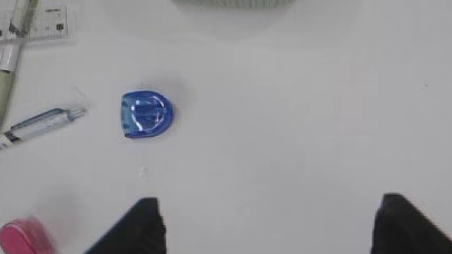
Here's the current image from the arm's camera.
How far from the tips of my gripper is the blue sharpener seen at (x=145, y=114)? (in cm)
I estimate 33.2 centimetres.
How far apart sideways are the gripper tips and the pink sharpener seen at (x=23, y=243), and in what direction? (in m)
0.172 metres left or so.
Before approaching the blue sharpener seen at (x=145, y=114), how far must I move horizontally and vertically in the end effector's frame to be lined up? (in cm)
Move 9.2 centimetres left and 12.0 centimetres down.
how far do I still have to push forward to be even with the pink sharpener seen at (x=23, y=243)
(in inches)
About 8.8 inches, forward only.
